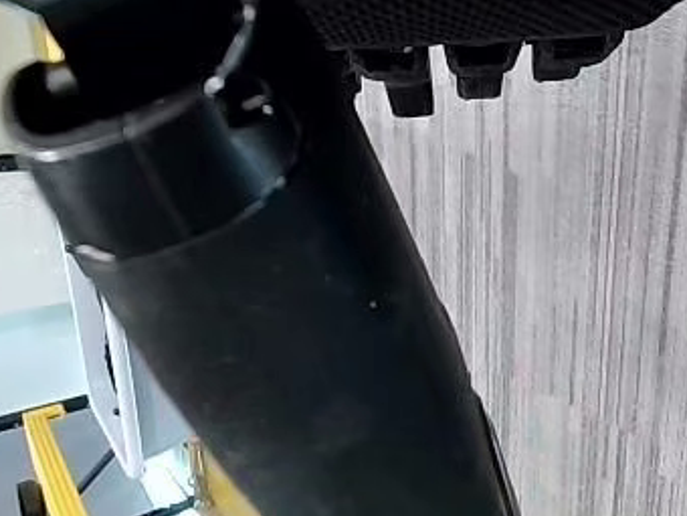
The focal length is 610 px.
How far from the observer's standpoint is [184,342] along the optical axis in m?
0.06

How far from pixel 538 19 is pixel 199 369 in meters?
0.05

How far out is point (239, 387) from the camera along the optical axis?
0.210 feet

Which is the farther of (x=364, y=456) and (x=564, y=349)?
(x=564, y=349)

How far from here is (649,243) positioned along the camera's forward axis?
2.063ft

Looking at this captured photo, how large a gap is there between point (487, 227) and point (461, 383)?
2.621 ft

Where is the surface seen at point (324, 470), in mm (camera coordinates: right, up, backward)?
(-2, -23, -68)

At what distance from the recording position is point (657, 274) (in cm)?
62.5

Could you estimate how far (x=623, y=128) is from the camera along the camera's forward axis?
63.4 centimetres

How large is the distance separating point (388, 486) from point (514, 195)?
76.5 centimetres

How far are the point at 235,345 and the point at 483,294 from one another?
843 mm

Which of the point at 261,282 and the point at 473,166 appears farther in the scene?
the point at 473,166

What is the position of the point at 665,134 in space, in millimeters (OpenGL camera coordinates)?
(330, 127, -592)

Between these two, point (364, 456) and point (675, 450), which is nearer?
point (364, 456)

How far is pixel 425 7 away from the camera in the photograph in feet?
0.21

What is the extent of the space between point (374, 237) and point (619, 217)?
0.67 metres

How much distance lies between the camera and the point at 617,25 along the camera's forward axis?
0.07 meters

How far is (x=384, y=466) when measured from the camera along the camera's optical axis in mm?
68

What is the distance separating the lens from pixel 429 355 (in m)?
0.07

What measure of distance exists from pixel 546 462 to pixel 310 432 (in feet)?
2.77

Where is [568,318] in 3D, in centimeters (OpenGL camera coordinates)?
(28.5, -7.5, -74.4)
